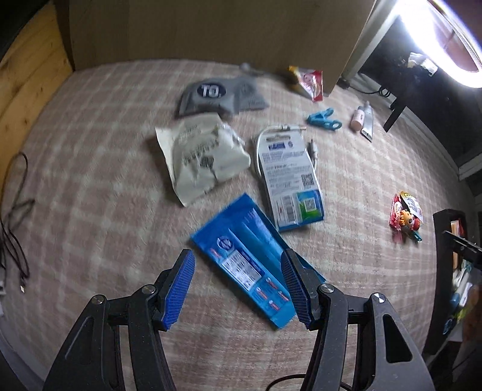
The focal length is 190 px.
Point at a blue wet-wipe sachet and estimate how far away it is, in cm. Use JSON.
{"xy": [241, 241], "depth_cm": 15.5}
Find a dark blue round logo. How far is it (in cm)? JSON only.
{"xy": [213, 91], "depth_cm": 19.7}
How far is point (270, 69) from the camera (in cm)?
23.9
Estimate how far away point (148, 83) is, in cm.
20.4
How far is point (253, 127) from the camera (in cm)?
19.9
